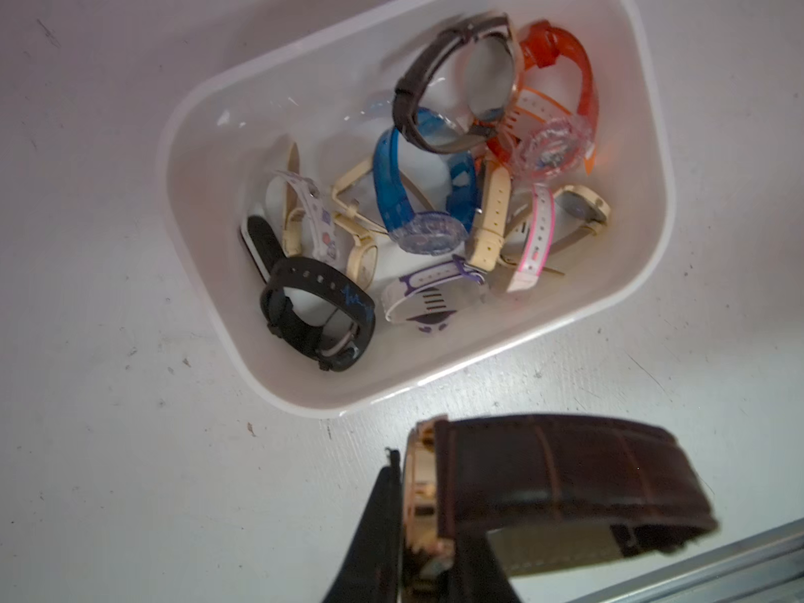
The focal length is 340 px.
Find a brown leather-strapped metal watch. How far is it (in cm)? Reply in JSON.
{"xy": [533, 493], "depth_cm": 6.5}
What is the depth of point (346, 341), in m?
0.199
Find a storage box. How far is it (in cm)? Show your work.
Pixel: (302, 93)
Edge pixels: (193, 282), (656, 88)
Size in pixels = √((656 - 193)² + (282 - 88)²) = 502 px
True size ≈ 24.7 cm
Distance = focal length · true size / size in pixels = 340 · 24.7 / 502 = 16.7 cm
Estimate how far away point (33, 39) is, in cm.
19.5
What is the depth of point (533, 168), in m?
0.189
